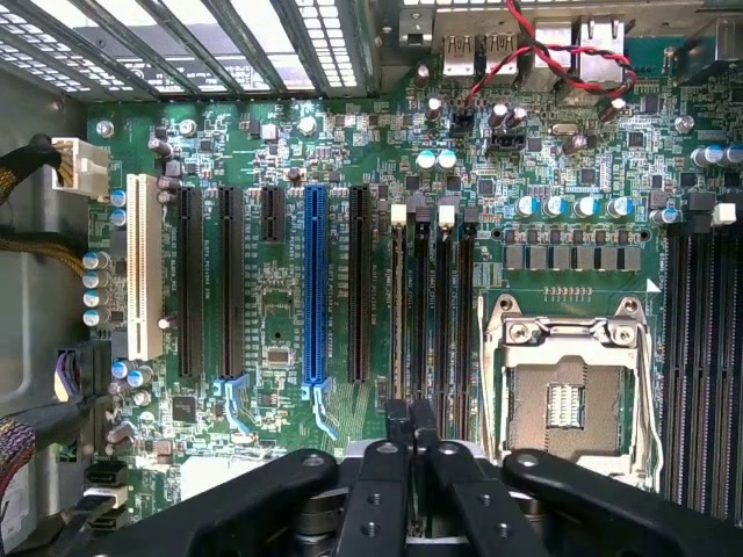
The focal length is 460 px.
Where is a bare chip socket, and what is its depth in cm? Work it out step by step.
Position in the image: (569, 393)
Opposite edges: (502, 388), (651, 391)
Span in the image = √((651 − 502)² + (391 − 388)²) = 149 px
Actual span ≈ 6.6 cm
Distance from the camera = focal length × actual span ÷ span in the image = 460 × 6.6 ÷ 149 = 20.4 cm
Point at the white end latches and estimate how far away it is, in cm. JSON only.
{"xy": [398, 215], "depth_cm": 19.7}
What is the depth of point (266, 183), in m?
0.217
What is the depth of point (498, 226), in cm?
21.0
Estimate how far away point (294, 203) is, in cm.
21.7
